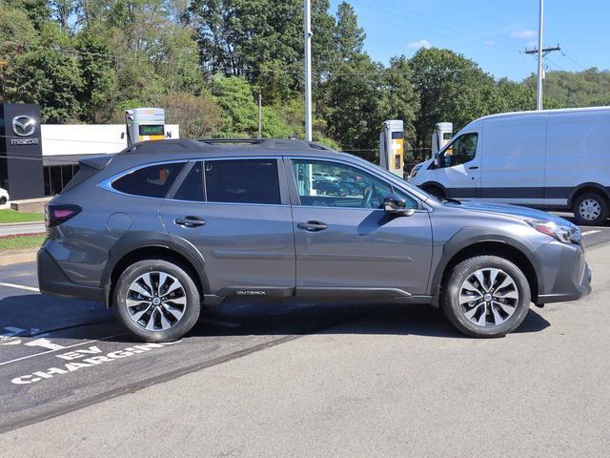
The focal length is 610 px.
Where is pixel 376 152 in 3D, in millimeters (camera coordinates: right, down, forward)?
(7242, -7722, 61062)

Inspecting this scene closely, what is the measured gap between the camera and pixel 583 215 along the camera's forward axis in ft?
45.9

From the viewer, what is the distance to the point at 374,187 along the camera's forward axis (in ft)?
18.1

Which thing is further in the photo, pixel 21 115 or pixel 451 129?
pixel 21 115

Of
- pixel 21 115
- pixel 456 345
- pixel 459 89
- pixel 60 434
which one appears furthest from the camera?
pixel 459 89

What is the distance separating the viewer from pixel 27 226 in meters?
24.8

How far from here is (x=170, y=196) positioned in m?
5.50

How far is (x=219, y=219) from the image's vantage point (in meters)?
5.36

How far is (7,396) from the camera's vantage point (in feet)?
14.2

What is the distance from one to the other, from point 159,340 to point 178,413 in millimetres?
1576

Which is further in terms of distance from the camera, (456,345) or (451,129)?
(451,129)

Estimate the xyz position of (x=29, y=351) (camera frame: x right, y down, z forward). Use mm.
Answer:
(-2453, 1089, 5395)

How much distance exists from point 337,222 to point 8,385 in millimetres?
2907

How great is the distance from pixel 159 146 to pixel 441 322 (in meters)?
3.26

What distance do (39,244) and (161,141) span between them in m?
7.88

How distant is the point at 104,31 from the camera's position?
5838cm

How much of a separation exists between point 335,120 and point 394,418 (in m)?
59.6

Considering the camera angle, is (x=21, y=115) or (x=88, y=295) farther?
(x=21, y=115)

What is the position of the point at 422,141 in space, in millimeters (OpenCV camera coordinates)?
(12986, -9621, 66938)

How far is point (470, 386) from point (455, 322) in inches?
45.5

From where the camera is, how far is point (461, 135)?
15117 millimetres

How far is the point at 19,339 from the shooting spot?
228 inches

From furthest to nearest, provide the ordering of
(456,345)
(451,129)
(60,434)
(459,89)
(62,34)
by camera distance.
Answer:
1. (459,89)
2. (62,34)
3. (451,129)
4. (456,345)
5. (60,434)
